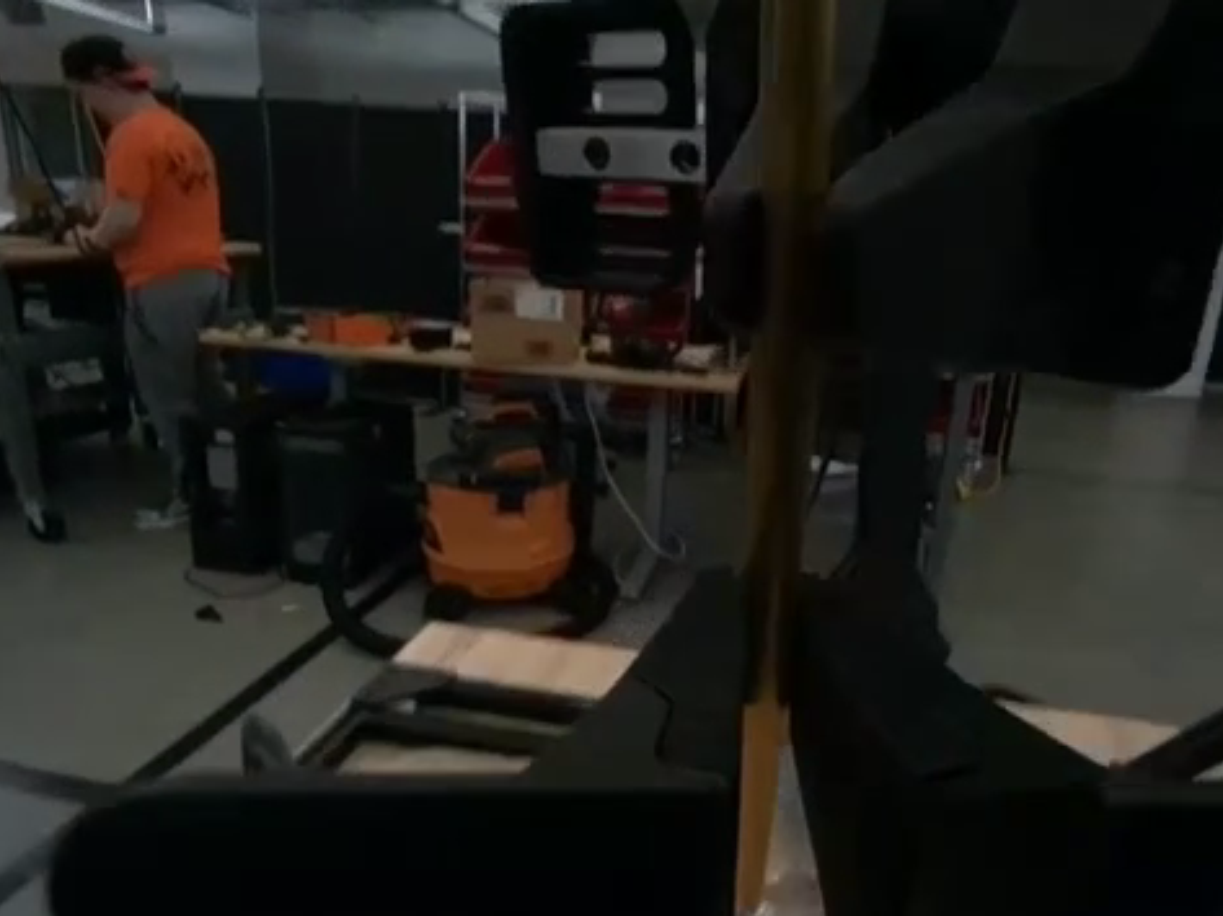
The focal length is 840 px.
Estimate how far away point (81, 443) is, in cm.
361.5
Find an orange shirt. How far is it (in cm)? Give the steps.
Pixel: (159, 159)
Opposite edges: (151, 107), (173, 274)
Span in pixels = sqrt((173 - 151)^2 + (274 - 107)^2) = 168 px
True span: about 49.9 cm
Distance = focal length * true span / span in pixels = 840 * 49.9 / 168 = 249.5 cm
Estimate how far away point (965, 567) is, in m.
3.237
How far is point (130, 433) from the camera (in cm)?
370.1
